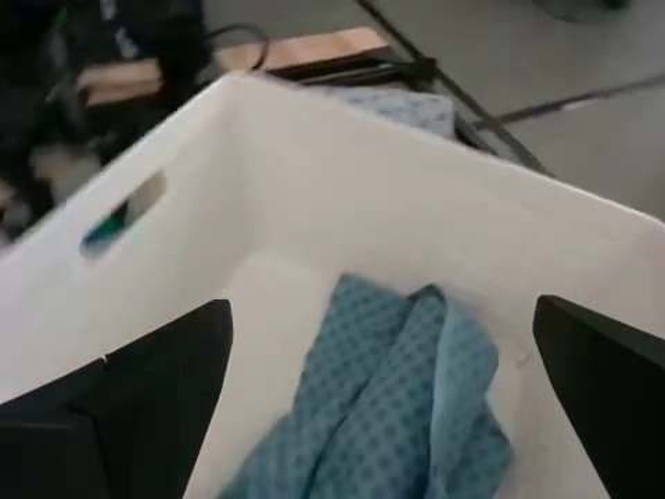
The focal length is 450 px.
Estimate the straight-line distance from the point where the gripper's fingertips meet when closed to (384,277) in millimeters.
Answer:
370

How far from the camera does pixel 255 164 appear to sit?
1.461 ft

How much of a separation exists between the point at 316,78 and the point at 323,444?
2.008ft

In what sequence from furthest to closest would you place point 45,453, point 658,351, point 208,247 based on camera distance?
1. point 208,247
2. point 658,351
3. point 45,453

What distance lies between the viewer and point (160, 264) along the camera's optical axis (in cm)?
38.8

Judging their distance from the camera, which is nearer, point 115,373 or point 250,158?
point 115,373

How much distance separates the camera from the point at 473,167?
0.353 metres

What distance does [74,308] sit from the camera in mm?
319

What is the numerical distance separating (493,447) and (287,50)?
2.359 feet

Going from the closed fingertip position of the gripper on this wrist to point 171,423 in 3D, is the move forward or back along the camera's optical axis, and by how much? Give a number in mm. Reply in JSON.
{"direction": "back", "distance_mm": 30}

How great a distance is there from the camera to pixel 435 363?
1.257 ft

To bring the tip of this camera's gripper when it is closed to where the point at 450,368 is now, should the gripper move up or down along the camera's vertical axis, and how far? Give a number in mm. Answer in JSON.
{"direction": "down", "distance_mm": 82}

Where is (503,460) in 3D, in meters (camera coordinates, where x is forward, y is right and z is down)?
(0.382, 0.148, 0.182)

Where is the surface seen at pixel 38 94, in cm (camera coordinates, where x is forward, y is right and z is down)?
(40.6, -25.9, -13.6)

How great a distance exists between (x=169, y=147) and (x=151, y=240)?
0.076 m

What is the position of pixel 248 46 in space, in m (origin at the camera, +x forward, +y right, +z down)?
(0.814, -0.149, -0.363)

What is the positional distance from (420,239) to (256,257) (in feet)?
0.662

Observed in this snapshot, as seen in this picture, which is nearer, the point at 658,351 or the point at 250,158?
the point at 658,351

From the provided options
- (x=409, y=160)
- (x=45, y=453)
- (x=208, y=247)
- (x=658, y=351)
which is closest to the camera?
(x=45, y=453)

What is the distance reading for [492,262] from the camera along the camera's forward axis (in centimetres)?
40.2

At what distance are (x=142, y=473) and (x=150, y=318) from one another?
1.152 ft

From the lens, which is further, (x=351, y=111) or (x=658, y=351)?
(x=351, y=111)

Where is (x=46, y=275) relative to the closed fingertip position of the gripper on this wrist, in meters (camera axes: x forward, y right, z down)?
(0.184, -0.196, -0.002)

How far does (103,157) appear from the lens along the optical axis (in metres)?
0.480

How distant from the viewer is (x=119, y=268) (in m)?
0.347

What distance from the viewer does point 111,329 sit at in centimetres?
35.6

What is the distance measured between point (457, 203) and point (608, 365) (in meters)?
0.305
